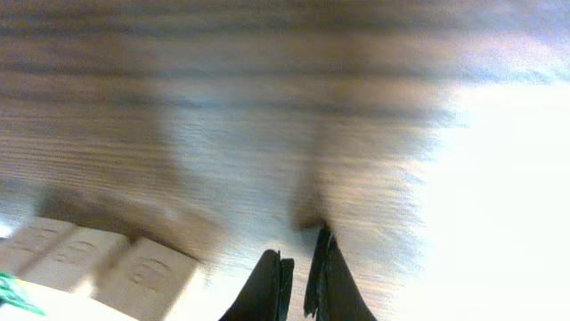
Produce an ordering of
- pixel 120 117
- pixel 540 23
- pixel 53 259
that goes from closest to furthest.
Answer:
pixel 540 23, pixel 120 117, pixel 53 259

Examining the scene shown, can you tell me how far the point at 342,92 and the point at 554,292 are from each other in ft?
0.269

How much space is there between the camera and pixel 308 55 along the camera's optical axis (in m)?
0.068

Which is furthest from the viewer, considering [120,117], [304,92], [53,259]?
[53,259]

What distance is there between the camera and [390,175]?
7.7 centimetres

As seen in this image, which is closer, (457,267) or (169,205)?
(457,267)

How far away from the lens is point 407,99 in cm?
6.6

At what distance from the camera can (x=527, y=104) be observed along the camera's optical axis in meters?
0.059

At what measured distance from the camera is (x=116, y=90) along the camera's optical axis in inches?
3.58

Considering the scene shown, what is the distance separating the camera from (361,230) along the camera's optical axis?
0.295 ft

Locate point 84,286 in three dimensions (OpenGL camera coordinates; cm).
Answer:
(-7.4, -4.7, -10.6)

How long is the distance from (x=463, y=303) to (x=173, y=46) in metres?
0.118

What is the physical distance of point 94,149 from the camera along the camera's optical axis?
4.28 inches

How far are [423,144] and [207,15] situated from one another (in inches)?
2.43

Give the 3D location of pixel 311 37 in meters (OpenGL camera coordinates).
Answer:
(0.007, 0.028, -0.066)

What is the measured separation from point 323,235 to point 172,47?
71mm

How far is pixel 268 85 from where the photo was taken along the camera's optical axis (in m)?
0.075

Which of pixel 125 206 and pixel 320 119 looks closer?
pixel 320 119

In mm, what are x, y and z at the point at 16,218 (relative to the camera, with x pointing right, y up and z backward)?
(-148, -32, -159)

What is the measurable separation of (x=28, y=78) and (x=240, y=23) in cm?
8.6

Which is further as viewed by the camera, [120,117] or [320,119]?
[120,117]

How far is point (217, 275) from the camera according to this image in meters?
0.127

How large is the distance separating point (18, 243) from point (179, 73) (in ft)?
0.407
